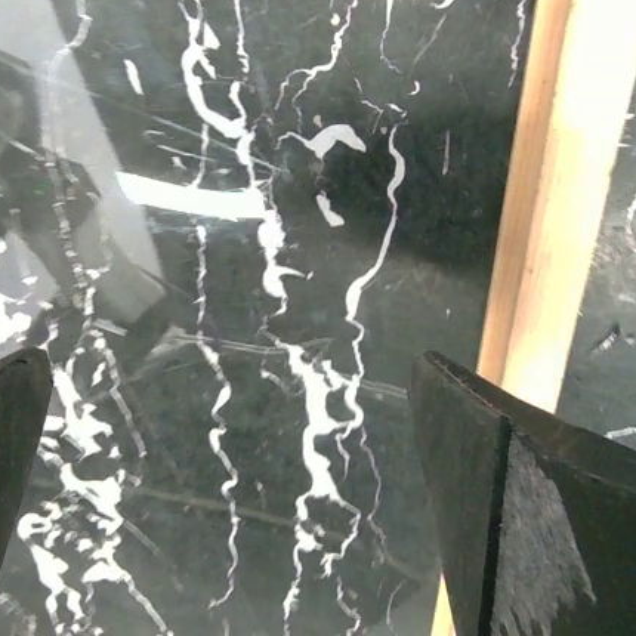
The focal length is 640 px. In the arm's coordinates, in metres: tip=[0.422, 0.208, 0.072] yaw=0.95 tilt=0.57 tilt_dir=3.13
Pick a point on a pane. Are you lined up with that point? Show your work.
Pane: pixel (138, 156)
Where the gripper would land: (293, 274)
Error right in the image ≈ -0.050 m
Error up in the image ≈ 0.033 m
Image right, in the arm's axes = (cos(yaw), sin(yaw)) = (cos(0.95), sin(0.95)) = (0.582, 0.813)
Image up, in the arm's axes = (-sin(yaw), cos(yaw)) = (-0.813, 0.582)
Move = error right × image right + error up × image up = -0.050 × (0.582, 0.813) + 0.033 × (-0.813, 0.582) = (-0.056, -0.021) m
New position = tip + move = (0.422, 0.208) + (-0.056, -0.021) = (0.366, 0.187) m
Distance to move = √((-0.056)² + (-0.021)²) = 0.060 m
Lined up (within 0.02 m)? 0.060 ≥ 0.02, so no
